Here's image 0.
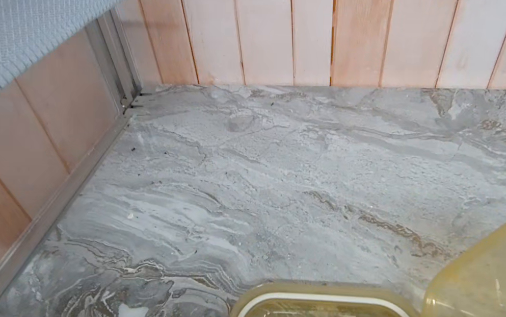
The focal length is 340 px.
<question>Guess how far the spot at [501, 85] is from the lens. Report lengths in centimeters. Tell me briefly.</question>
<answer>Estimated at 41.1 centimetres.</answer>
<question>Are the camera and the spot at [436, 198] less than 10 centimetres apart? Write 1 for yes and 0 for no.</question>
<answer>0</answer>
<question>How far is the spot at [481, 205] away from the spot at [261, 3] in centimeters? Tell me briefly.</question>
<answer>Just about 30.9 centimetres.</answer>
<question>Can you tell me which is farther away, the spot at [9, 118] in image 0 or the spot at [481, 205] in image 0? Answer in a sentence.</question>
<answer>The spot at [9, 118] in image 0 is more distant.</answer>
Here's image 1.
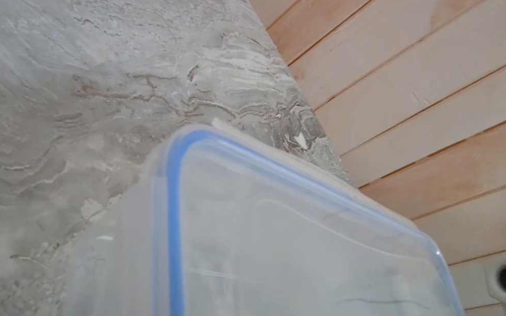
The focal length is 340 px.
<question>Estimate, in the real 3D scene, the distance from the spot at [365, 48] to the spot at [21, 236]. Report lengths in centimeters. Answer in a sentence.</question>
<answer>It's about 42.5 centimetres.</answer>
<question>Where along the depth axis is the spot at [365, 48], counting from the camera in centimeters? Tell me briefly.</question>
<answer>45.5 centimetres, roughly.</answer>
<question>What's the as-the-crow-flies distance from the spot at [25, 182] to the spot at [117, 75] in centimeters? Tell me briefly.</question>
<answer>Roughly 9.3 centimetres.</answer>
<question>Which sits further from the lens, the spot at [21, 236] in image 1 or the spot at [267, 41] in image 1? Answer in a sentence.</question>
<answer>The spot at [267, 41] in image 1 lies farther out.</answer>
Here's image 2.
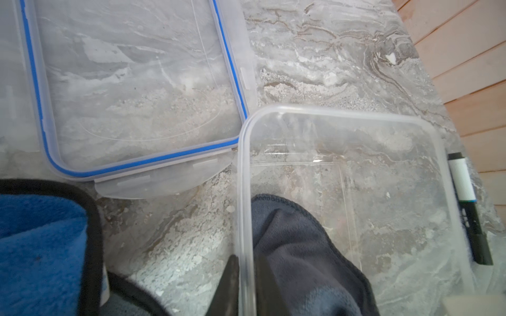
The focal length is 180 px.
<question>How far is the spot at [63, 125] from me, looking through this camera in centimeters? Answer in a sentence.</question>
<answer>I'd estimate 12.9 centimetres.</answer>
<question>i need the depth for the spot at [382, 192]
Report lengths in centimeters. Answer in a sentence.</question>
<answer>I'd say 21.3 centimetres.</answer>
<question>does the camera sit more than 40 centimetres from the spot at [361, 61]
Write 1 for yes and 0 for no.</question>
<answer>0</answer>
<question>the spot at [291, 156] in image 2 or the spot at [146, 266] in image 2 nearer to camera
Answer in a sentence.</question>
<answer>It's the spot at [146, 266] in image 2.</answer>
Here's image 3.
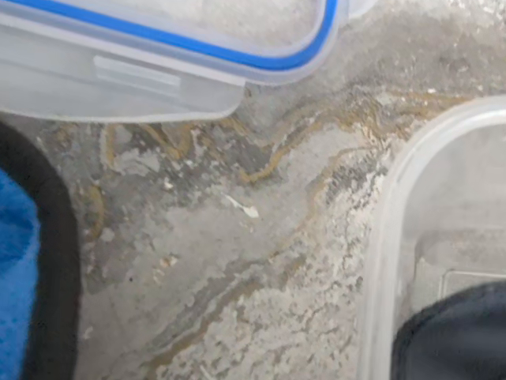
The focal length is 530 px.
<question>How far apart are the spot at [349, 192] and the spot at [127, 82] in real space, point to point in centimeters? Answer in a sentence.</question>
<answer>I get 6.6 centimetres.</answer>
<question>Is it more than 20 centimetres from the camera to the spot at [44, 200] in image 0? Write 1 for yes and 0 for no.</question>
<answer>1</answer>
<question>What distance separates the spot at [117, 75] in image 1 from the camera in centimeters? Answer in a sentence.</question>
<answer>I'd say 21.0 centimetres.</answer>
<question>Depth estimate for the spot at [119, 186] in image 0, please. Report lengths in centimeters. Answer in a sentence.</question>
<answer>I'd estimate 33.5 centimetres.</answer>
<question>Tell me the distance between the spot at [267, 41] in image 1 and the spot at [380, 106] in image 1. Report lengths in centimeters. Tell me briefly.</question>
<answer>Looks like 16.7 centimetres.</answer>
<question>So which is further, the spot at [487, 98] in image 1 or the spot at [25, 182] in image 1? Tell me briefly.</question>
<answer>The spot at [487, 98] in image 1, I'd say.</answer>
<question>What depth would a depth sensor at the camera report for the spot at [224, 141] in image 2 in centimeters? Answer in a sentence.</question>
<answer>It's roughly 16.4 centimetres from the lens.</answer>
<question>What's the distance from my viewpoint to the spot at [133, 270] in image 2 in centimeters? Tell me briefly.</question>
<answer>12.9 centimetres or so.</answer>
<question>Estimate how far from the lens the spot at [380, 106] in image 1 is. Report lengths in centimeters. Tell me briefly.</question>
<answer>Maybe 47.0 centimetres.</answer>
